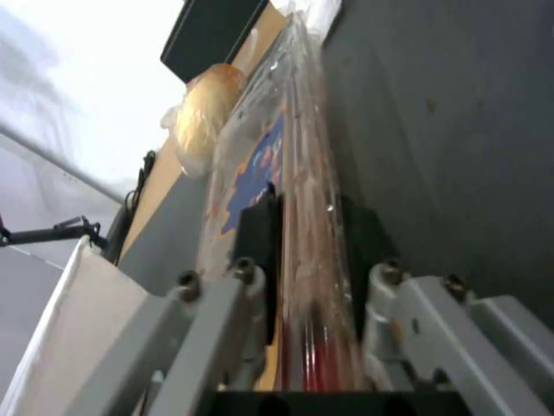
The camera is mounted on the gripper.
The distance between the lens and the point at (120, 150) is 790 mm.
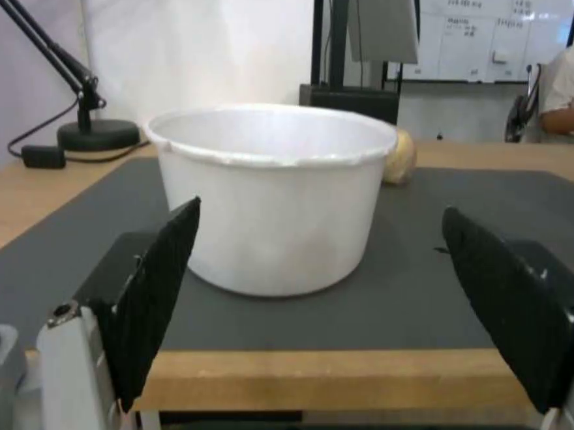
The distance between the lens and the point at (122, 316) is 77 mm.
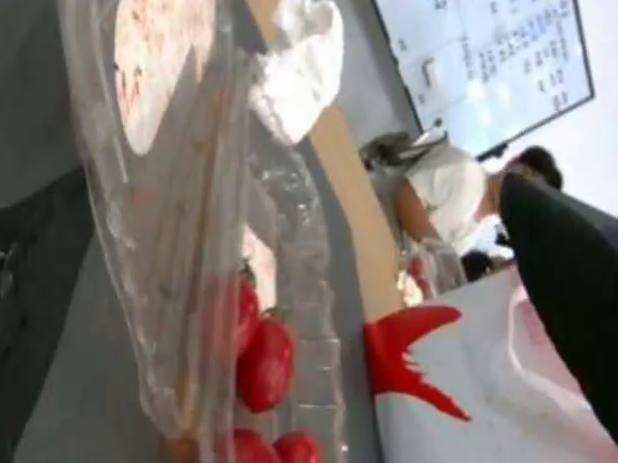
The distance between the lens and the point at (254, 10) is 435 mm.
